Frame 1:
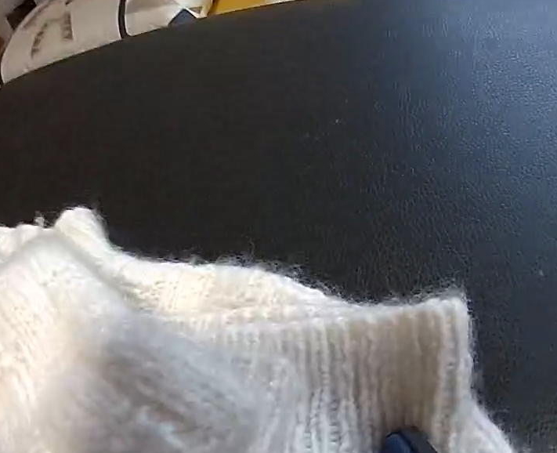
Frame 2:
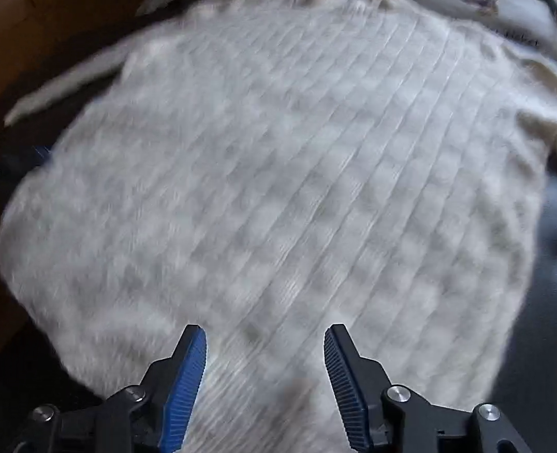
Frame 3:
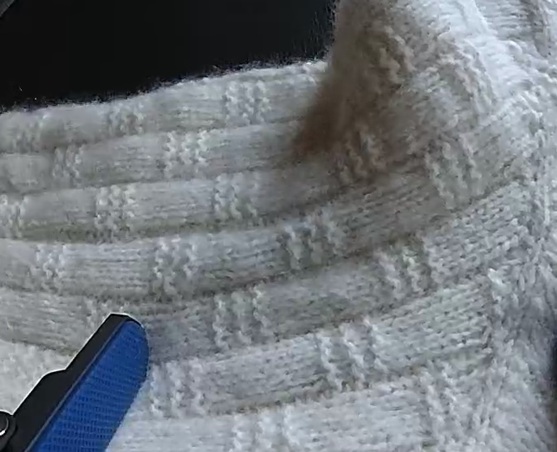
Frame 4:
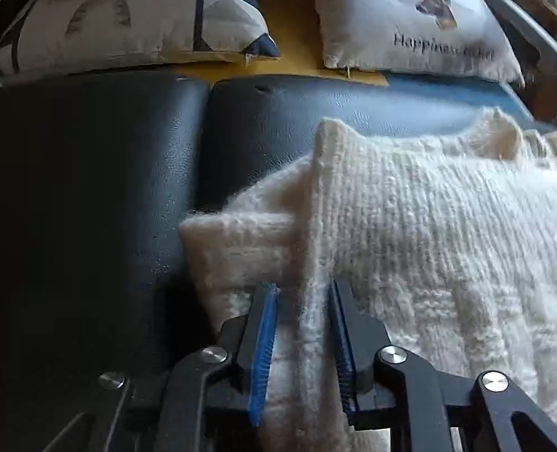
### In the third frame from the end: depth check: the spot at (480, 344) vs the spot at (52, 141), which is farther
spot at (52, 141)

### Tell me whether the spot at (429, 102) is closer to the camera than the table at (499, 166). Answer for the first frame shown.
no

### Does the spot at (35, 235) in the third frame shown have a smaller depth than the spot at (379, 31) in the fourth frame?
yes

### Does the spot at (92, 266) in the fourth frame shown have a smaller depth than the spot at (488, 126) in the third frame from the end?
yes

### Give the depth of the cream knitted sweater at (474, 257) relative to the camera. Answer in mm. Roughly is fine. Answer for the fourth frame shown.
134

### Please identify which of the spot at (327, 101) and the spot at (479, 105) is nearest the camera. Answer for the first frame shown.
spot at (479, 105)

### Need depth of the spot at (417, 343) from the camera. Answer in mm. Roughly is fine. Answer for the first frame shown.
127

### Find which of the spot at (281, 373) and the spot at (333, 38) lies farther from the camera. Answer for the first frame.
spot at (333, 38)

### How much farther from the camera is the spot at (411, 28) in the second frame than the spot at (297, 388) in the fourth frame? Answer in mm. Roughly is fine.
166

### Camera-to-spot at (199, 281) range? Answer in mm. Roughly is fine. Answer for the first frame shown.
167

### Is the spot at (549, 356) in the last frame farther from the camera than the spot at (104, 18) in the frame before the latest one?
no

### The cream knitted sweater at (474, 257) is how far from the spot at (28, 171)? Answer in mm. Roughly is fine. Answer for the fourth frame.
257

